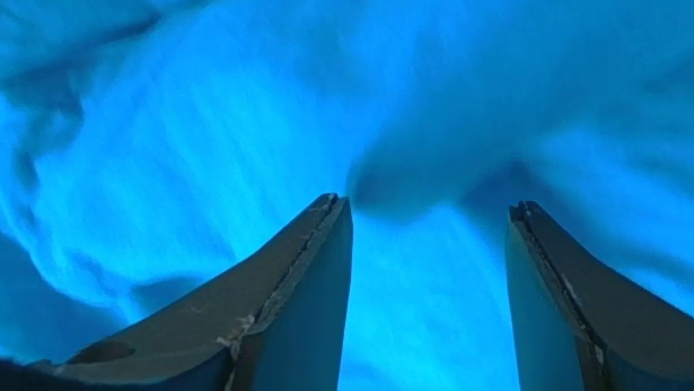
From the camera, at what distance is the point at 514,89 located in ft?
0.503

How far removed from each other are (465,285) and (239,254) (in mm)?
65

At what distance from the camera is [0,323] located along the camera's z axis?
29.5 centimetres

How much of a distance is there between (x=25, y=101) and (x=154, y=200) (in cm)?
4.7

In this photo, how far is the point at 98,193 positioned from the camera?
0.692 feet

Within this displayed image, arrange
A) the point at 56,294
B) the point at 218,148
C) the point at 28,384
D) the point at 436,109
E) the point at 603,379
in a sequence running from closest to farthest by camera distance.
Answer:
the point at 28,384 → the point at 603,379 → the point at 436,109 → the point at 218,148 → the point at 56,294

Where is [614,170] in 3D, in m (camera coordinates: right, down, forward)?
(0.064, -0.006, 0.168)

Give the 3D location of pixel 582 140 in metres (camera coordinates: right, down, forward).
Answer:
(0.056, -0.013, 0.167)

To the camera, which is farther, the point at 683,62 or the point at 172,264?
the point at 172,264

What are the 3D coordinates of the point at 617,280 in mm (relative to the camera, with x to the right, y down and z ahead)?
(36, 11, 96)

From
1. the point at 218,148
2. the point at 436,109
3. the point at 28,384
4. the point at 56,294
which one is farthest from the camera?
the point at 56,294

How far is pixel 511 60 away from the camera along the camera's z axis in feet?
0.492

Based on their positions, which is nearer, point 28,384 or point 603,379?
point 28,384

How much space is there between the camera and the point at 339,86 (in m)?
0.166

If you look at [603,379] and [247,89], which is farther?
[247,89]

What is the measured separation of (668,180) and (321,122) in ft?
0.271

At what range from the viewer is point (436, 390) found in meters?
0.246

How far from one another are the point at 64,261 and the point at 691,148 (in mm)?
179

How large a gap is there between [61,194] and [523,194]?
130 mm

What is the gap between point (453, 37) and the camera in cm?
15.2

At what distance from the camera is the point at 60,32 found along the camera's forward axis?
0.648 feet

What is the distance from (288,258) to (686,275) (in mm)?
116

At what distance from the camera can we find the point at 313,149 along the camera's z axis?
17.5 cm
